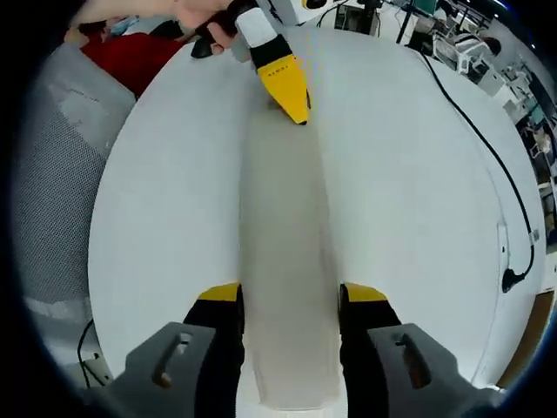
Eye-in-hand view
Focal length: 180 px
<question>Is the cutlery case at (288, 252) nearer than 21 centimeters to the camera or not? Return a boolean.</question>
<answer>true</answer>
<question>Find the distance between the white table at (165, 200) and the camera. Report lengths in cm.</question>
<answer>15</answer>
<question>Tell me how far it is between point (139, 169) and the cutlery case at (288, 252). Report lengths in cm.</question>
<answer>19</answer>
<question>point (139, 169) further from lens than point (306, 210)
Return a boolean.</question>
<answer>true</answer>
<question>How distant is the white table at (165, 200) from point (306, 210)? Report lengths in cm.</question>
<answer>13</answer>
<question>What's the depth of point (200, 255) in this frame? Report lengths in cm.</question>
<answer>13</answer>
